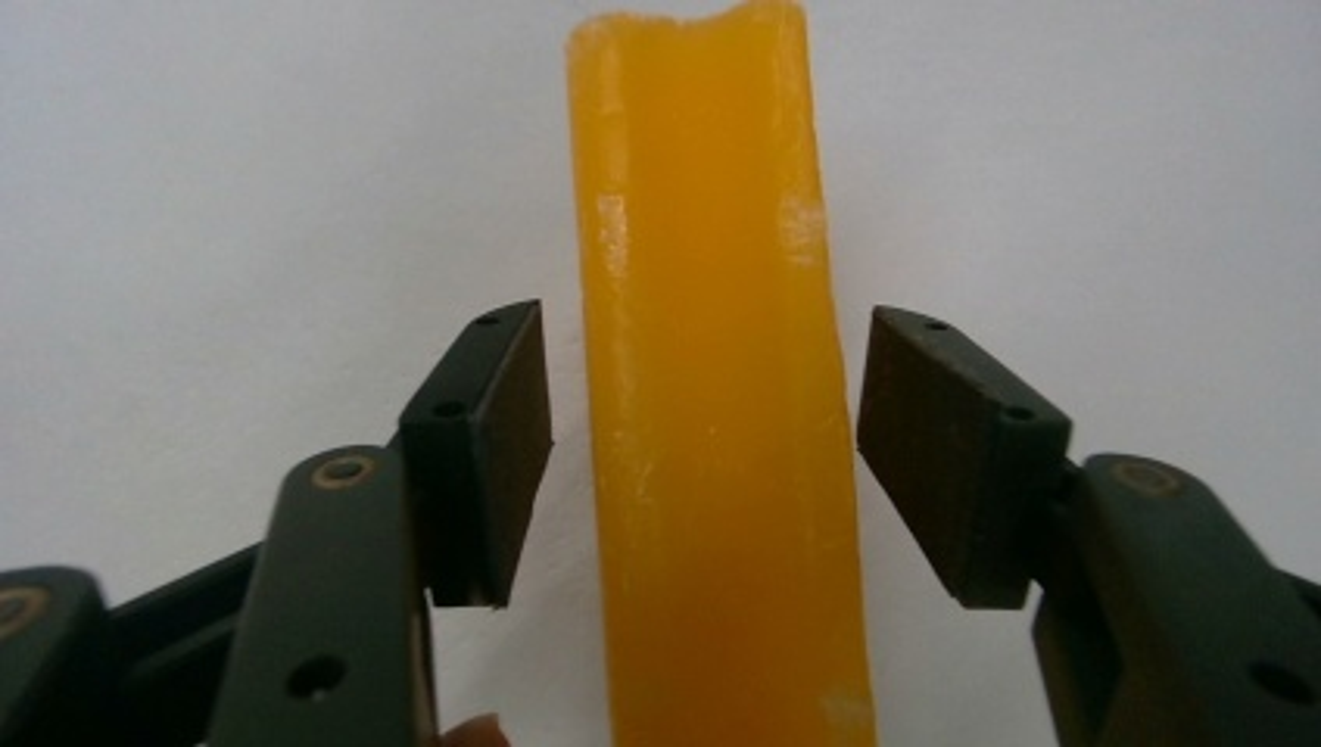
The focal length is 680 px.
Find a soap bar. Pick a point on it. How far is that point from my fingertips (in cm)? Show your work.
Where the fingertips would meet: at (690, 344), depth ~ 10.8 cm
Soap bar: at (721, 446), depth ~ 7.4 cm
Ahead = object depth - fingertip depth = 7.4 - 10.8 = -3.4 cm
Right of the fingertips ~ 0.2 cm
Down from the fingertips ~ 1.3 cm
Straight-line distance = sqrt(ahead**2 + right**2 + down**2) = sqrt((-3.4)**2 + 0.2**2 + 1.3**2) = 3.6 cm
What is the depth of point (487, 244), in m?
0.15
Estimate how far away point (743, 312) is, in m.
0.07
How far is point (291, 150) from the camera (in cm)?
15.1
